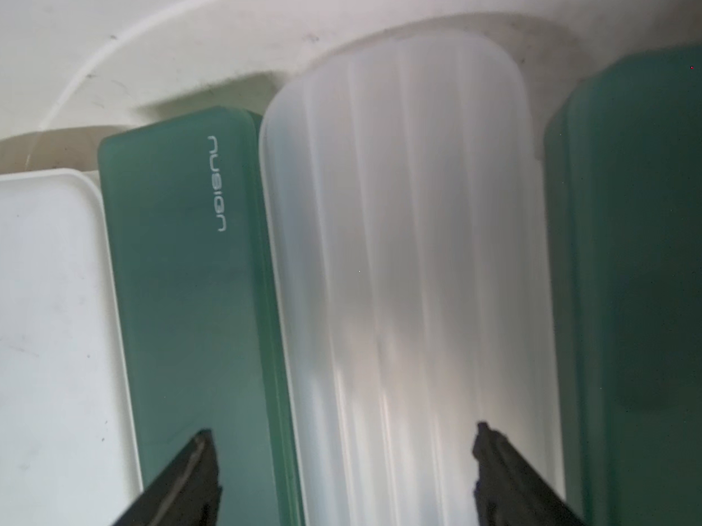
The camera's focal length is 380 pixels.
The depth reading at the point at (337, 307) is 5.0 inches.
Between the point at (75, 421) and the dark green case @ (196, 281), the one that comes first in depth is the dark green case @ (196, 281).
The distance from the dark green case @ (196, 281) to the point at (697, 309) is 5.5 inches.
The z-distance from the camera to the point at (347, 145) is 4.5 inches.
